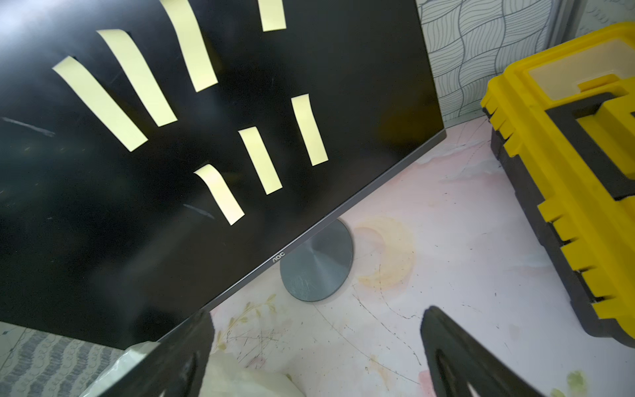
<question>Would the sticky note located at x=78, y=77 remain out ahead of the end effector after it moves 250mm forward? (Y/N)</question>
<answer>N.</answer>
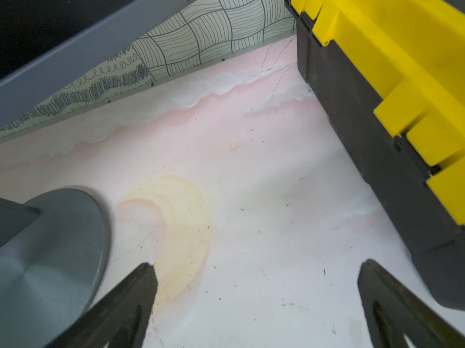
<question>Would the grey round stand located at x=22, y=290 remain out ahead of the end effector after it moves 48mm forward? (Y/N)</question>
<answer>Y.</answer>
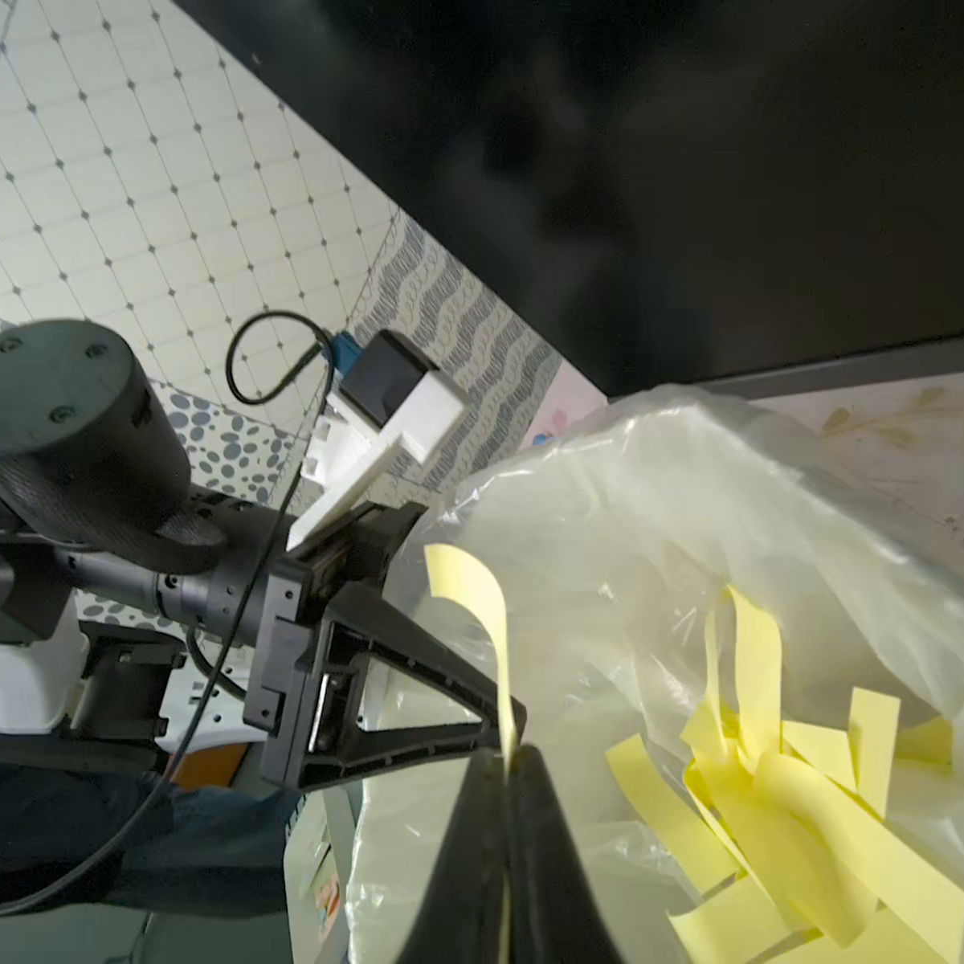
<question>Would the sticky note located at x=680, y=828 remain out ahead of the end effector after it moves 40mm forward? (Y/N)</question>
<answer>Y.</answer>
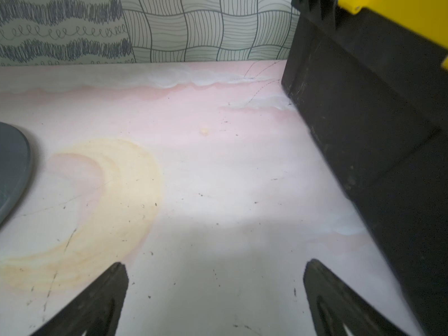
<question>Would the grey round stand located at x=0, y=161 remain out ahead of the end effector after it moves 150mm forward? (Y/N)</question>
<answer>N.</answer>
